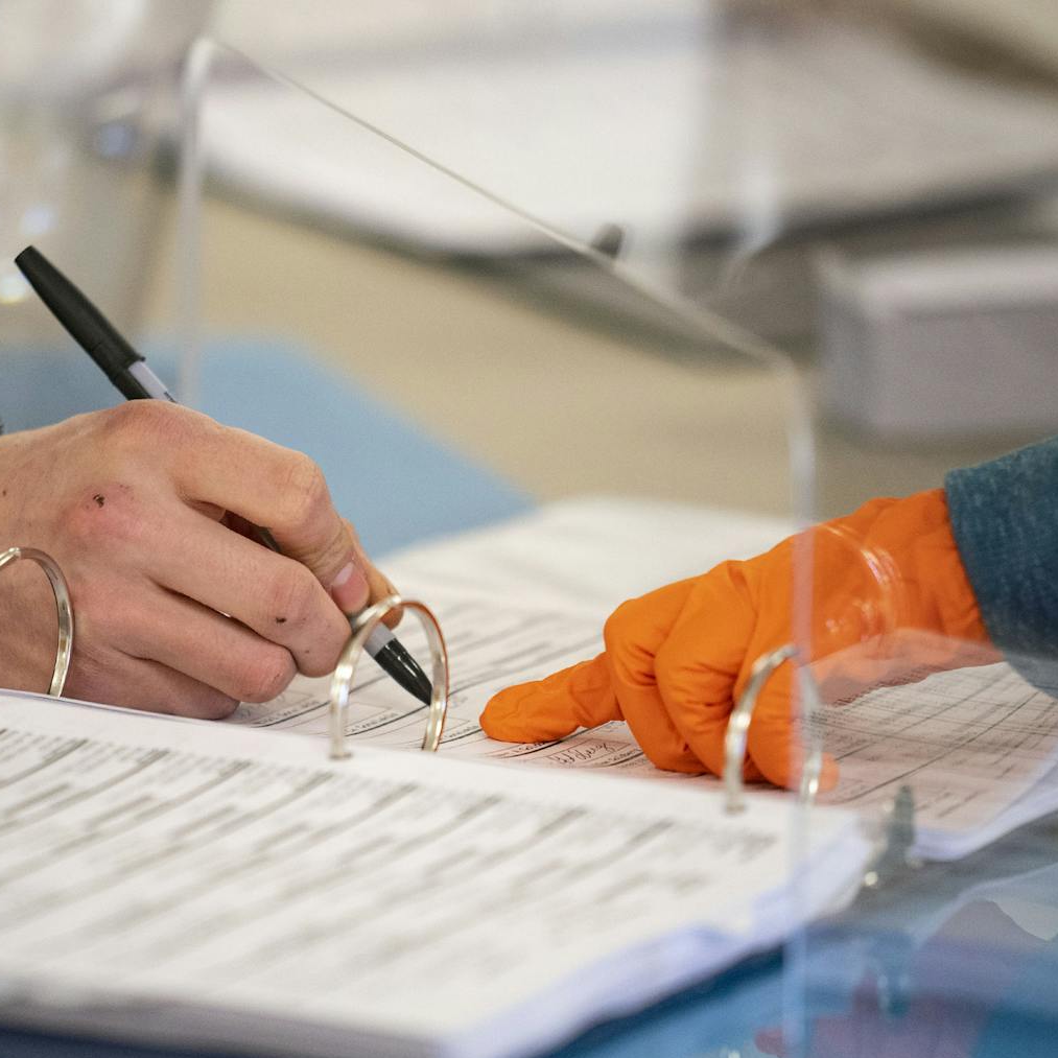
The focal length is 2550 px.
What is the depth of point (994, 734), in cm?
54.9
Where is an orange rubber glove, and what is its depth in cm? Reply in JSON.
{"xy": [753, 619], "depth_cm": 56.4}
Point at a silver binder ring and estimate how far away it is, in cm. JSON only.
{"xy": [353, 662], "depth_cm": 53.9}
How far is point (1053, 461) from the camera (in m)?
0.55
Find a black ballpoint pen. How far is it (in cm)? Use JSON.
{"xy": [148, 385], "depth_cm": 65.2}
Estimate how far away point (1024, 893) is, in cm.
51.5
